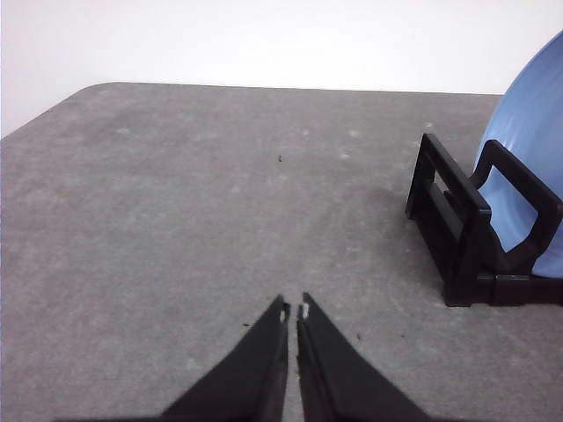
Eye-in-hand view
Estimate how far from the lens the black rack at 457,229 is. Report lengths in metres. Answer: 0.283 metres
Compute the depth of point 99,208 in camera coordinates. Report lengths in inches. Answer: 14.7 inches
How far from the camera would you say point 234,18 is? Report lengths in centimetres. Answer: 65.1 centimetres
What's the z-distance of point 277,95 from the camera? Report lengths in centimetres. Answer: 67.0 centimetres
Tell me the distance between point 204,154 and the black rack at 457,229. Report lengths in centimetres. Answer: 30.3 centimetres
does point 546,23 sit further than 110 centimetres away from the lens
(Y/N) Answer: N
